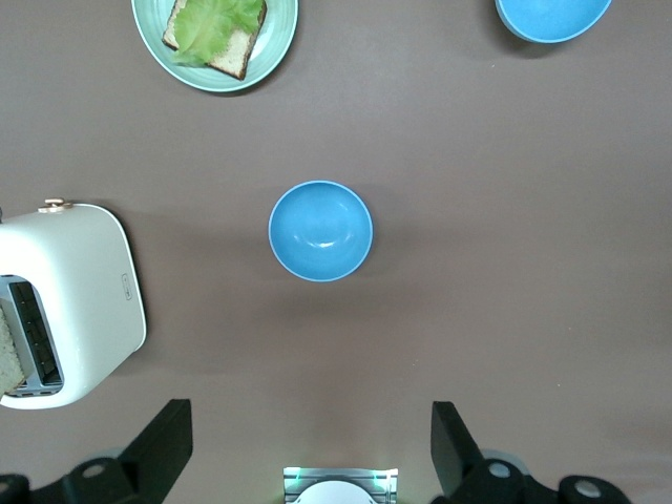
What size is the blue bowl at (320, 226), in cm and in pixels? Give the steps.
Real span ~ 13.5 cm
Edge pixels: (269, 231), (372, 231)
Span in the image = 372 - 269 = 103 px
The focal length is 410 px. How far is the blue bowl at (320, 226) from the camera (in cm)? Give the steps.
Depth = focal length * real span / span in the image = 410 * 13.5 / 103 = 53.7 cm
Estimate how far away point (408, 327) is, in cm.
61.0
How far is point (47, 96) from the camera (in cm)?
53.0
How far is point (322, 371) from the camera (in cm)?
63.5
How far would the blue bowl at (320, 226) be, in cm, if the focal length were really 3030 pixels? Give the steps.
Depth = focal length * real span / span in the image = 3030 * 13.5 / 103 = 397.1 cm
